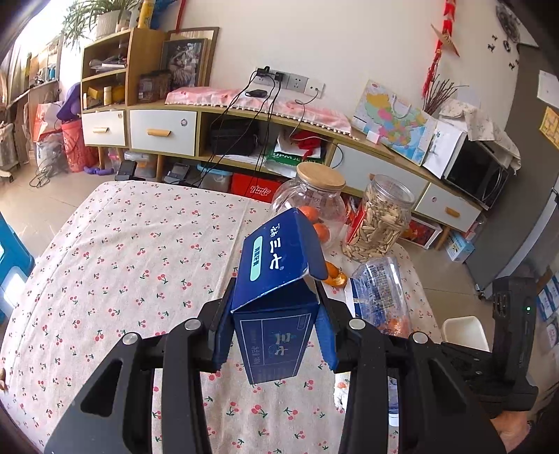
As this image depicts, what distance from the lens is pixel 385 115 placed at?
2.720ft

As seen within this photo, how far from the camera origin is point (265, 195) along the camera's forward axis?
100.6 cm

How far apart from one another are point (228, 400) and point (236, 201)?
35.6cm

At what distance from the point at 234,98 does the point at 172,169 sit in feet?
1.39

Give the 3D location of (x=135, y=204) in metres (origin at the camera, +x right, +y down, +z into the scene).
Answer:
(-0.284, -0.055, 0.369)

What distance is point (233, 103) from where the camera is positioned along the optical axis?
2.390ft

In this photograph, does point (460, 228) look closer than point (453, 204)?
No

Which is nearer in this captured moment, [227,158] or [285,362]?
[285,362]

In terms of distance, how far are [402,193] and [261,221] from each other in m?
0.26

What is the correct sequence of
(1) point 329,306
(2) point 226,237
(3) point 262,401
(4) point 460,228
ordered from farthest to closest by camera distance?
(4) point 460,228 > (2) point 226,237 > (3) point 262,401 > (1) point 329,306

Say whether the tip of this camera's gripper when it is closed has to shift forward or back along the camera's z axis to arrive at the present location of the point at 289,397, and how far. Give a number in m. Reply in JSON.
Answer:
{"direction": "forward", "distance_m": 0.062}

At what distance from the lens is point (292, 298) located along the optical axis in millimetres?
91

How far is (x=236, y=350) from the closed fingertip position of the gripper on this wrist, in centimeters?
15.1

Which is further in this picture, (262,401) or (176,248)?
(176,248)

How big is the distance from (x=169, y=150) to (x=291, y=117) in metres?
0.54

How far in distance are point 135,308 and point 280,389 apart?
0.21 m

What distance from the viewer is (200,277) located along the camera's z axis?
0.29m

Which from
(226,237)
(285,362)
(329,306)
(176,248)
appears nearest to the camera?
(329,306)

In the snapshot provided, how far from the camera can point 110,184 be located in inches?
16.11

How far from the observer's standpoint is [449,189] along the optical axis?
0.78m

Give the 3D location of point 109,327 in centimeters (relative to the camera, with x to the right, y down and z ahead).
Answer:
(-21.1, 12.3, 19.4)

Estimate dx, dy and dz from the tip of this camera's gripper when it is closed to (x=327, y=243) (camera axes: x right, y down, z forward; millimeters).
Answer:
(97, -11, 257)

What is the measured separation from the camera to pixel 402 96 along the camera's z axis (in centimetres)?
77.6

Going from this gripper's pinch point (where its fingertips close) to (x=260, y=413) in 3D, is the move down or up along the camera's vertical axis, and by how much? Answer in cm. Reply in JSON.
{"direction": "down", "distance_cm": 16.5}

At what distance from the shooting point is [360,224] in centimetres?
35.0

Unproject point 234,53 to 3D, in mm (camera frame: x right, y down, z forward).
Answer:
(-197, -864, 766)

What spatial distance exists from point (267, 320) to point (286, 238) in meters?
0.04
